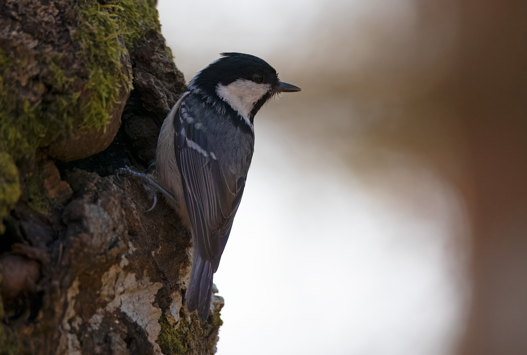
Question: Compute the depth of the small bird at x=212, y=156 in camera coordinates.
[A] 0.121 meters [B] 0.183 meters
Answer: [B]

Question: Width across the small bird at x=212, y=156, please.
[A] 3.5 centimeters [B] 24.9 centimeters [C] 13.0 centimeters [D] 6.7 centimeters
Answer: [A]

